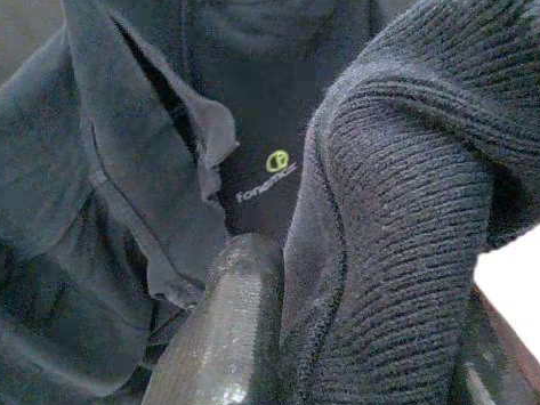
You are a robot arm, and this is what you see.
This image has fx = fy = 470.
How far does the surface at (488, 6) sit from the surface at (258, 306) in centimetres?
approx. 5.2 cm

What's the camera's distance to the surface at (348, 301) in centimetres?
approx. 6.1 cm

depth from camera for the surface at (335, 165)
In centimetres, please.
approx. 7.0 cm

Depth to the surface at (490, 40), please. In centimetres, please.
approx. 6.1 cm

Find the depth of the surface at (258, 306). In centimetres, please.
approx. 6.5 cm

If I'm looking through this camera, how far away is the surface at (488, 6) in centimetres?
approx. 6.1 cm

